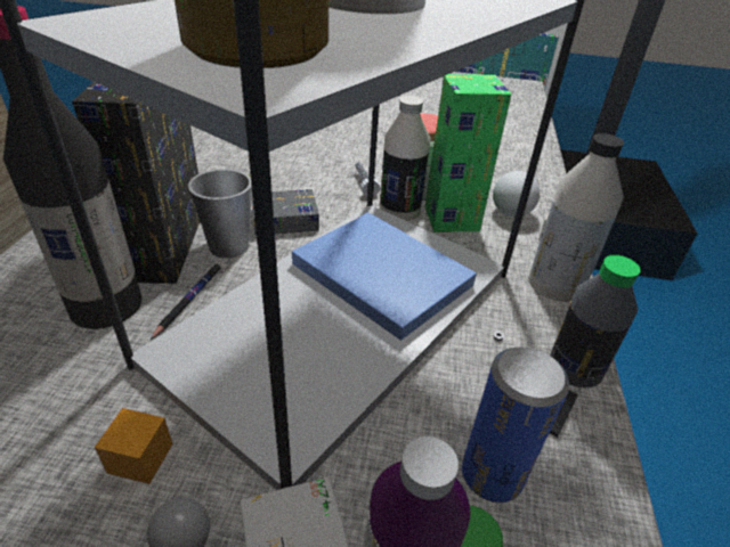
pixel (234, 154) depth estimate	0.88 m
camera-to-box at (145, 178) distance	0.53 m
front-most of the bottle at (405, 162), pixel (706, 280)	the bottle at (405, 162)
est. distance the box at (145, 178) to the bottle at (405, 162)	0.32 m
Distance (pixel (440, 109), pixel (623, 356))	1.34 m
